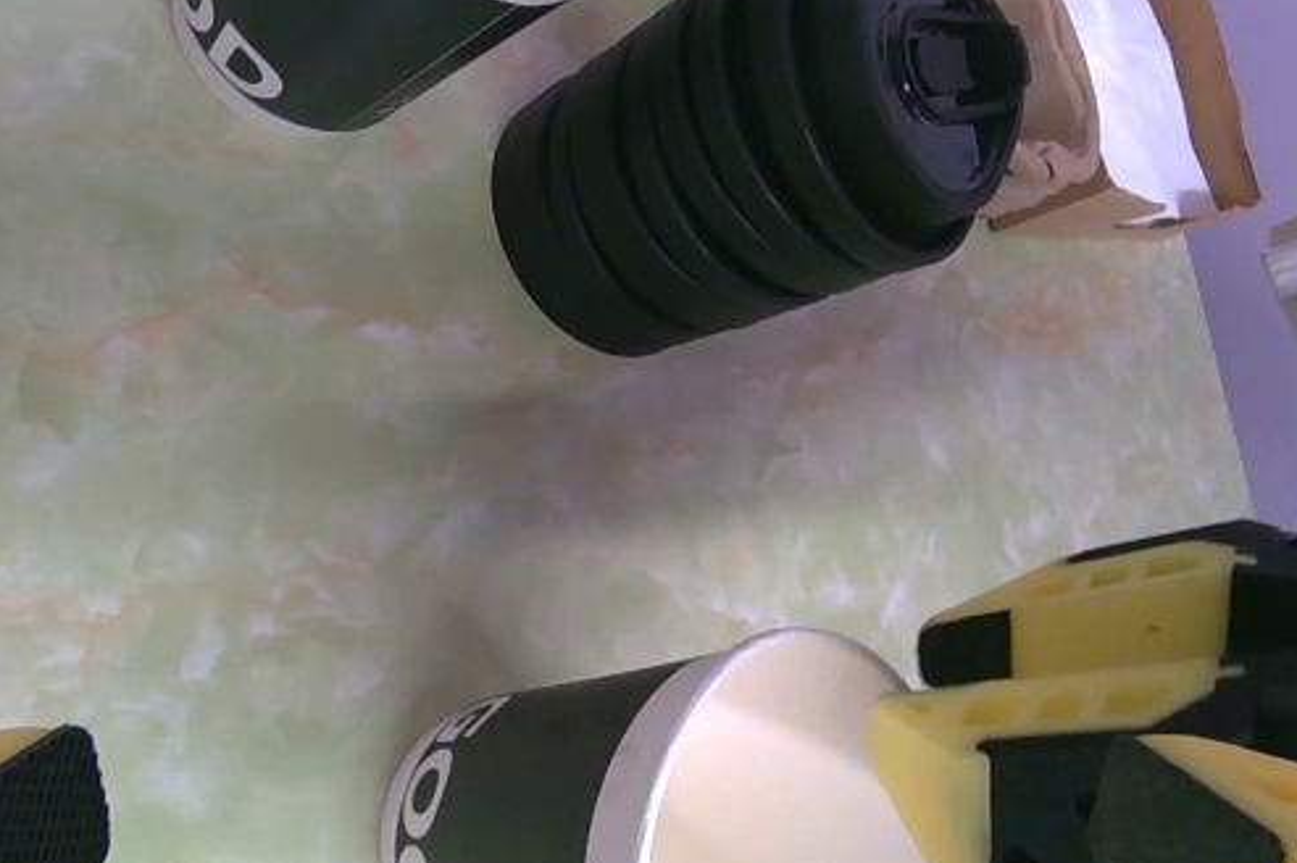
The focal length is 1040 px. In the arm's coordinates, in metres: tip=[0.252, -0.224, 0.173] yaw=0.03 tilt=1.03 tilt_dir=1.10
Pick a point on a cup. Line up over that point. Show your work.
Cup: pixel (532, 845)
Going straight down, the gripper lands at: (116, 733)
Error right in the picture ≈ 0.055 m
Error up in the picture ≈ -0.019 m
Picture right, in the arm's axes = (cos(yaw), sin(yaw)) = (cos(0.03), sin(0.03)) = (1.000, 0.030)
Picture up, in the arm's axes = (-sin(yaw), cos(yaw)) = (-0.030, 1.000)
Move = error right × picture right + error up × picture up = 0.055 × (1.000, 0.030) + (-0.019) × (-0.030, 1.000) = (0.056, -0.017) m
Goal = tip + move = (0.252, -0.224) + (0.056, -0.017) = (0.308, -0.241) m
Distance to move = √(0.056² + (-0.017)²) = 0.059 m
Lined up before the move (within 0.02 m)? 0.059 ≥ 0.02, so no
